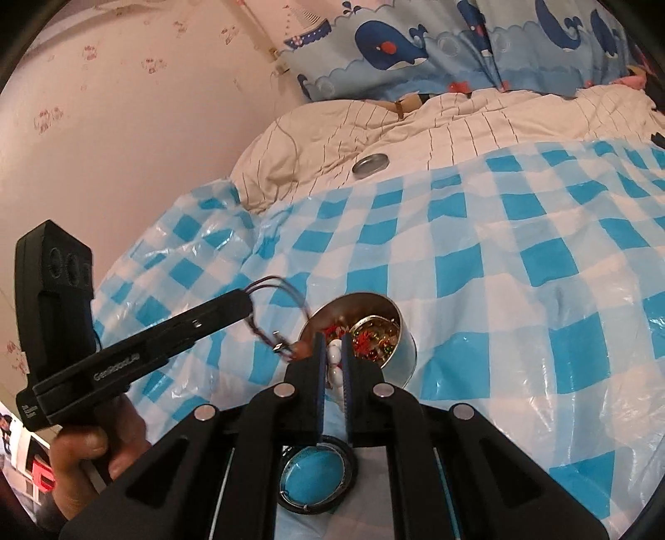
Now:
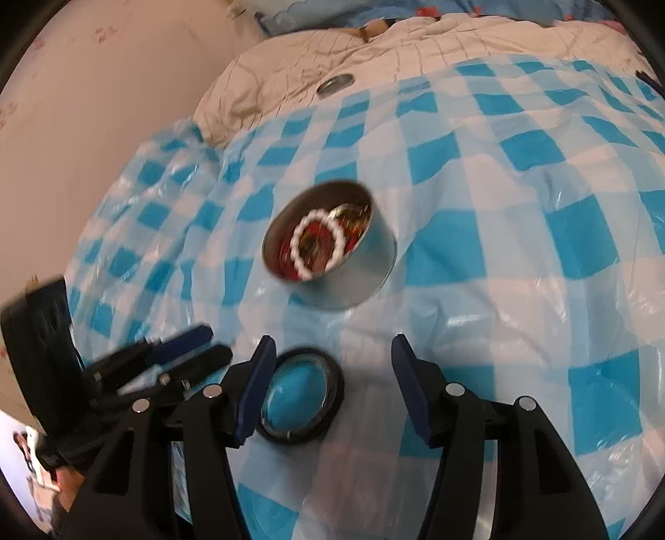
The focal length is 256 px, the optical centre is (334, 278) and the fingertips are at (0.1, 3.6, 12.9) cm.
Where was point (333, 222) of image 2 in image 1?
[362, 329]
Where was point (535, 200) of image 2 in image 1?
[543, 321]
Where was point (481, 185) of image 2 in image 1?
[498, 305]
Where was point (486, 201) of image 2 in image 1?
[500, 321]
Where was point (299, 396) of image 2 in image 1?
[318, 476]
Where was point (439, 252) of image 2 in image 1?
[453, 371]
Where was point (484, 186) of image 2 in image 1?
[501, 307]
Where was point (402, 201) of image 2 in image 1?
[426, 312]
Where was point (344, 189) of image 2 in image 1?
[374, 299]
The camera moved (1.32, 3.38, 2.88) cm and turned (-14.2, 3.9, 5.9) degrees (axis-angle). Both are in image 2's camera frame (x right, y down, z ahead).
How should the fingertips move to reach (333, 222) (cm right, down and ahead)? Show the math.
Same point in image 1: (362, 329)
Lens distortion: too large to triangulate
Estimated depth ≈ 19.4 cm
Right of the camera ≈ -0.1 cm
Down from the camera ≈ -4.4 cm
From the fingertips = (right, down, depth) - fingertips = (-0.1, -4.4, 19.4) - (0.1, 3.6, 12.9) = (-0.2, -8.0, 6.5) cm
Between the fingers? no
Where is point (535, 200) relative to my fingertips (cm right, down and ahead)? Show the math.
Same point in image 1: (543, 321)
Lens distortion: too large to triangulate
Estimated depth ≈ 13.4 cm
Right of the camera ≈ 14.3 cm
Down from the camera ≈ -5.6 cm
From the fingertips = (right, down, depth) - fingertips = (14.3, -5.6, 13.4) - (0.1, 3.6, 12.9) = (14.2, -9.2, 0.5) cm
Between the fingers? no
